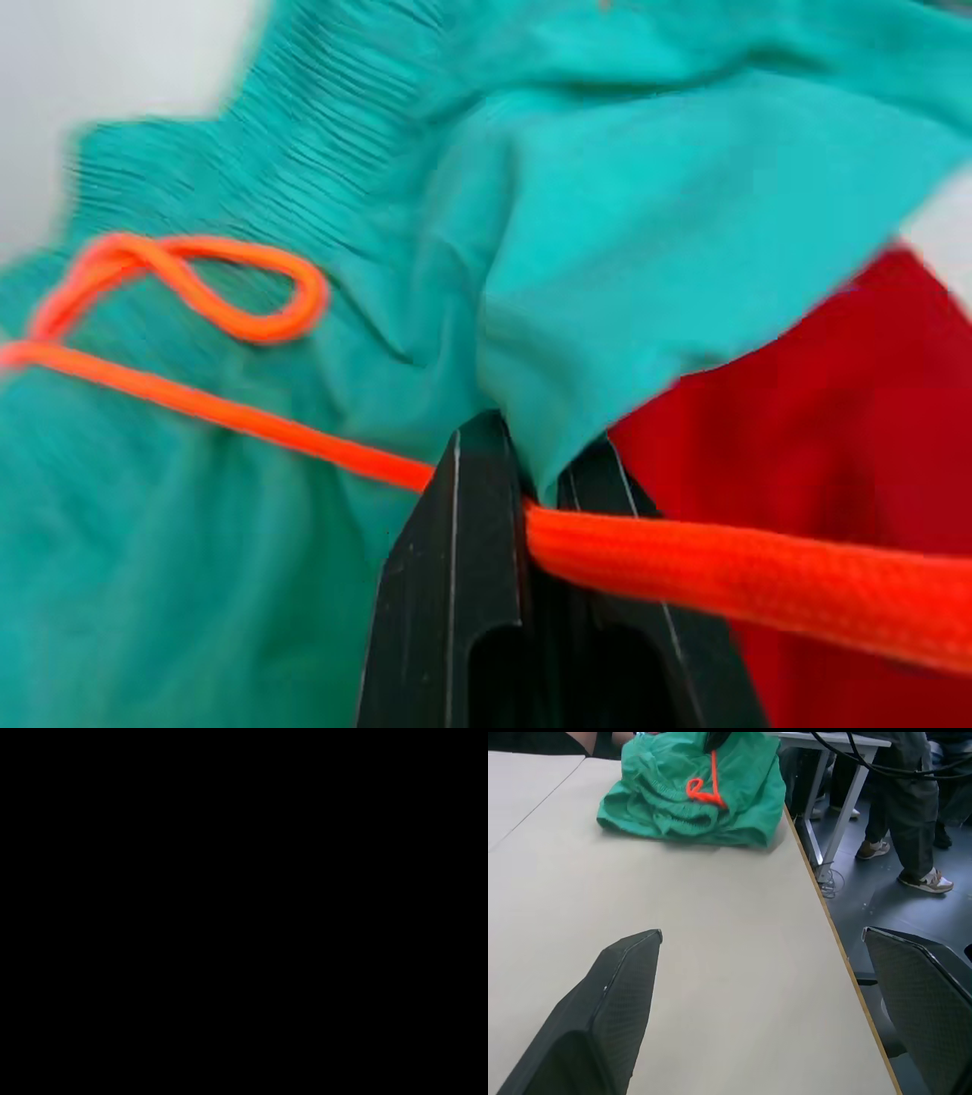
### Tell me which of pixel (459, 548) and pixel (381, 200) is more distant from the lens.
pixel (381, 200)

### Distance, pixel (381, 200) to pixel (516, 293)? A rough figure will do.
7 cm

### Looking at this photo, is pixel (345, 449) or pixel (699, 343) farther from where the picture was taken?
pixel (345, 449)

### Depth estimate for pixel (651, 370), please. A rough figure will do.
8 cm

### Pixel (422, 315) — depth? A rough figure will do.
12 cm

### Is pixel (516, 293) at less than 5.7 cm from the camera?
no

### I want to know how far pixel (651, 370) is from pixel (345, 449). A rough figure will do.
5 cm

